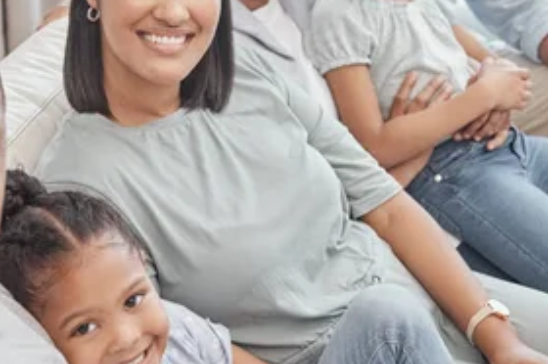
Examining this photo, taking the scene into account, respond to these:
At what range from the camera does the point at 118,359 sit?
3.88ft

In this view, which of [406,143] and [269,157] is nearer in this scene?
[269,157]

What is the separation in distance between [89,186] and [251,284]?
0.25m

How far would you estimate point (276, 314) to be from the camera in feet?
4.86

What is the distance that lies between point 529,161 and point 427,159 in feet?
0.66

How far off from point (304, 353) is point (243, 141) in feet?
0.97

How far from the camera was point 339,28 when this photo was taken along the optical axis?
1.91 m

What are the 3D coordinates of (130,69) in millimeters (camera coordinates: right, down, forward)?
(-192, -150, 1473)

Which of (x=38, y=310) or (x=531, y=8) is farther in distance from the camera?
(x=531, y=8)

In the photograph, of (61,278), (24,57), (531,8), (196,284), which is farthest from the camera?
(531,8)

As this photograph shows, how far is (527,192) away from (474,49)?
1.35ft

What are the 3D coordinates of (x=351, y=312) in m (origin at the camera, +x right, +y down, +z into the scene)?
(0.09, 0.16, 1.38)

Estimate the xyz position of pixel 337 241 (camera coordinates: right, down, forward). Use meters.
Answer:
(0.09, 0.09, 1.60)

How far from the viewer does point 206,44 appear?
4.86ft

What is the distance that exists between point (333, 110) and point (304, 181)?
15.9 inches

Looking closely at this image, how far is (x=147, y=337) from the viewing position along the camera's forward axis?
1209 millimetres

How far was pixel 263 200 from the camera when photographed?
4.91 ft

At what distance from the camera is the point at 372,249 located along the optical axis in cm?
165

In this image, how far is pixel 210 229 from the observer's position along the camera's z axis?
143 cm

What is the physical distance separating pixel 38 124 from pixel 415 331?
24.9 inches

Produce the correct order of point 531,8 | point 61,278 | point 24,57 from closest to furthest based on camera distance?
point 61,278, point 24,57, point 531,8

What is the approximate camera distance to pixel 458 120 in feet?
6.20

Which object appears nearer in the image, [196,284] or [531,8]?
[196,284]
